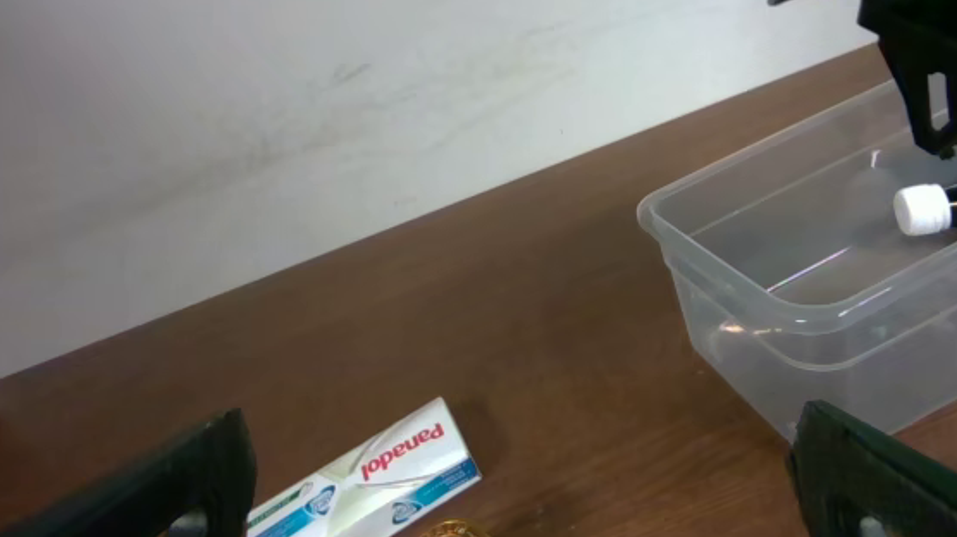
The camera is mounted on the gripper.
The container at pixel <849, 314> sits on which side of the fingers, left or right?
Going by the photo, right.
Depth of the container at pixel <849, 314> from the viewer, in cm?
Somewhere near 19.1 cm.
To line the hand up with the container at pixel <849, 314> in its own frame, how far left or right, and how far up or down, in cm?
Go 11.1 cm right and 3.6 cm down.
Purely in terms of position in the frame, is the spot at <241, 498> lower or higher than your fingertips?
In the frame, the spot at <241, 498> appears lower than the fingertips.
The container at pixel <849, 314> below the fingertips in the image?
No.
